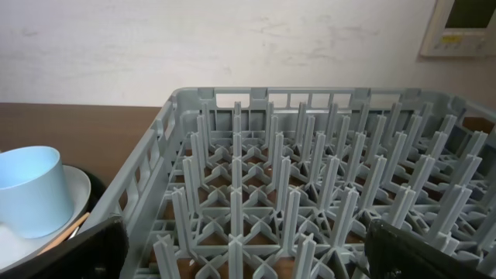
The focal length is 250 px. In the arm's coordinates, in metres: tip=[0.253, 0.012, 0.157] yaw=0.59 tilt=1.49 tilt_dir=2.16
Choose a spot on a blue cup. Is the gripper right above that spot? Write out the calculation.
Blue cup: at (36, 204)
Going straight down, the gripper lands: below the picture
Gap right in the picture ≈ -0.216 m
Gap up in the picture ≈ 0.123 m
Picture right, in the arm's axes = (cos(yaw), sin(yaw)) = (cos(0.59), sin(0.59)) = (0.831, 0.556)
Picture up, in the arm's axes = (-sin(yaw), cos(yaw)) = (-0.556, 0.831)
Move = gap right * picture right + gap up * picture up = -0.216 * (0.831, 0.556) + 0.123 * (-0.556, 0.831) = (-0.248, -0.018) m
New position = tip + move = (0.253, 0.012) + (-0.248, -0.018) = (0.005, -0.006) m
Length of the move = sqrt((-0.248)^2 + (-0.018)^2) = 0.249 m
Lined up (within 0.02 m)? 0.249 >= 0.02, so no
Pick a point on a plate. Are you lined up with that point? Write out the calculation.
Plate: at (19, 250)
Going straight down, the gripper lands: below the picture
Gap right in the picture ≈ -0.245 m
Gap up in the picture ≈ 0.109 m
Picture right, in the arm's axes = (cos(yaw), sin(yaw)) = (cos(0.59), sin(0.59)) = (0.831, 0.556)
Picture up, in the arm's axes = (-sin(yaw), cos(yaw)) = (-0.556, 0.831)
Move = gap right * picture right + gap up * picture up = -0.245 * (0.831, 0.556) + 0.109 * (-0.556, 0.831) = (-0.264, -0.046) m
New position = tip + move = (0.253, 0.012) + (-0.264, -0.046) = (-0.011, -0.034) m
Length of the move = sqrt((-0.264)^2 + (-0.046)^2) = 0.268 m
Lined up (within 0.02 m)? 0.268 >= 0.02, so no
